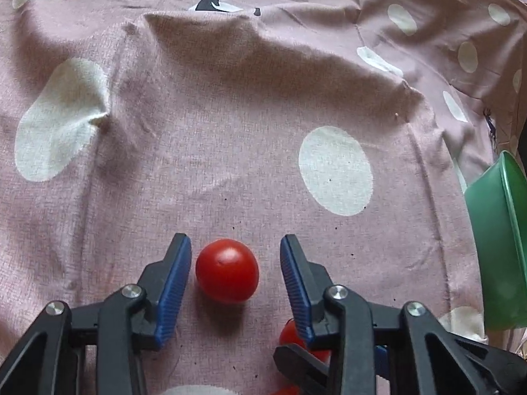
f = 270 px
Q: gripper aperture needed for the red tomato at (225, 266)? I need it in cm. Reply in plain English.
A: Approximately 2.8 centimeters.
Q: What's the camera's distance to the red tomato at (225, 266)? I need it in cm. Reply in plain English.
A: The depth is 10.9 centimeters.
